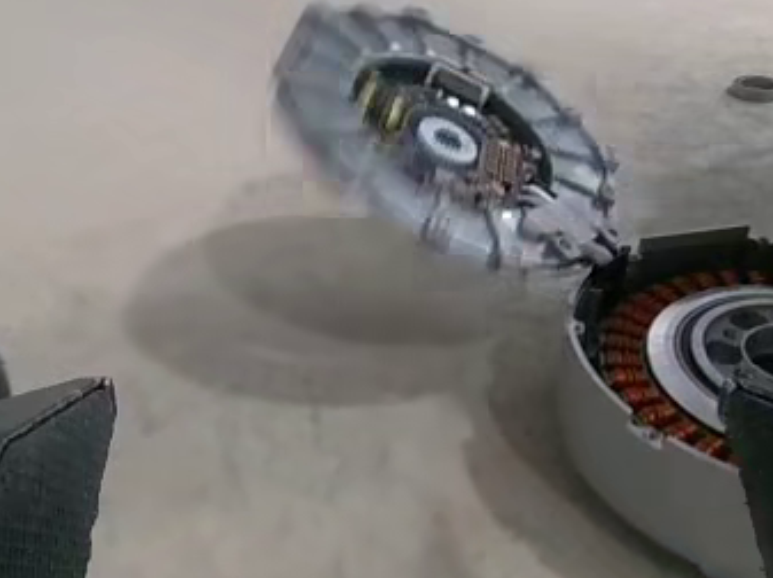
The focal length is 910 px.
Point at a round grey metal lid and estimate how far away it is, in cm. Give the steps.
Pixel: (455, 145)
Endpoints: (287, 45), (618, 238)
Apparent span = √((618 − 287)² + (238 − 45)²) = 383 px
Physical span ≈ 8.4 cm
Distance = focal length × physical span / apparent span = 910 × 8.4 / 383 = 20.0 cm
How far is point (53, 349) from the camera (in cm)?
22.2
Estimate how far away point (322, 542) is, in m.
0.172
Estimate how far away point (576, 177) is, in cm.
20.5
